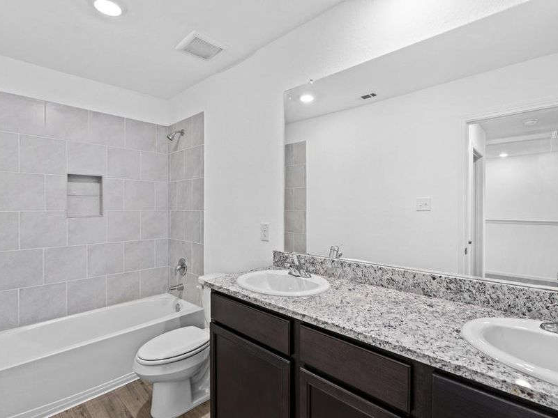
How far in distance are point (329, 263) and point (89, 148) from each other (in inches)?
88.7

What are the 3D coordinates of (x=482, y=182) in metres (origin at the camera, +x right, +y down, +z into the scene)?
(0.80, -0.10, 1.15)

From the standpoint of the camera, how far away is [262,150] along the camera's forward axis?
200cm

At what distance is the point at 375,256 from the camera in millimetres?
1474

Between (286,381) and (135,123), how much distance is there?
2621 mm

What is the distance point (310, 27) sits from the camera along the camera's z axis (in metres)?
1.70

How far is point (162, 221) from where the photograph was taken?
9.74 ft

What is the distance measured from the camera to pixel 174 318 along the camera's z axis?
240cm

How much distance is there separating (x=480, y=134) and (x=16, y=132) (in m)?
2.95

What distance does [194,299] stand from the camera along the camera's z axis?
268 centimetres

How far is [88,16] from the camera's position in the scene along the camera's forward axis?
1.67m

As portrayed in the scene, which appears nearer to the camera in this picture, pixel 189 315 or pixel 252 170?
pixel 252 170

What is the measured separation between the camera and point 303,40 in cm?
174

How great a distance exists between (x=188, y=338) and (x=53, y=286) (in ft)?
4.00

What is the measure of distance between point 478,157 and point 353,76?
28.8 inches

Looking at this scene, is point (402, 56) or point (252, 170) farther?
point (252, 170)

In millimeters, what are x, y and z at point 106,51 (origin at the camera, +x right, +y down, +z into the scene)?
(-1221, -1112, 2059)

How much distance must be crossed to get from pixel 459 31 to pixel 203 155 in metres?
1.96

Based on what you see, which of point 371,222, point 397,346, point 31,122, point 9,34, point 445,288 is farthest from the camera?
point 31,122

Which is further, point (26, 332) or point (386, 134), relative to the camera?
point (26, 332)

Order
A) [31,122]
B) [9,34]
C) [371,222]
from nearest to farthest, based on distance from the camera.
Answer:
[371,222] < [9,34] < [31,122]

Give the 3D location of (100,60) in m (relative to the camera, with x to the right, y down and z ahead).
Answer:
(-1.34, -1.11, 2.17)

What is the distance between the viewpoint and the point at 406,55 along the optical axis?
1338mm
